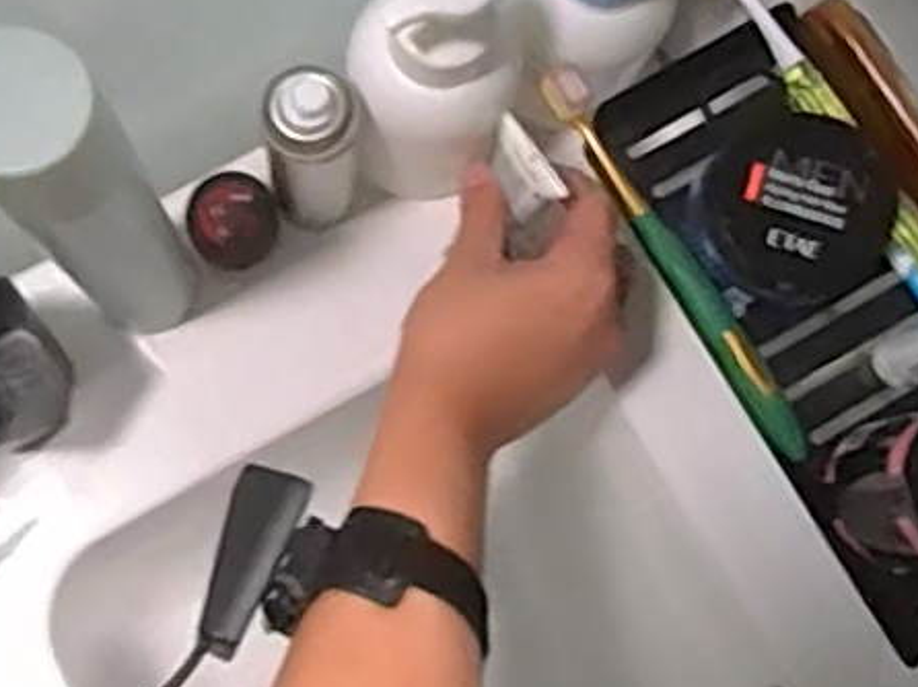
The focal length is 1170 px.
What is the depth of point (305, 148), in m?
0.536
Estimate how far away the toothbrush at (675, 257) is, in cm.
48.2
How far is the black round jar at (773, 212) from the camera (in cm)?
46.6
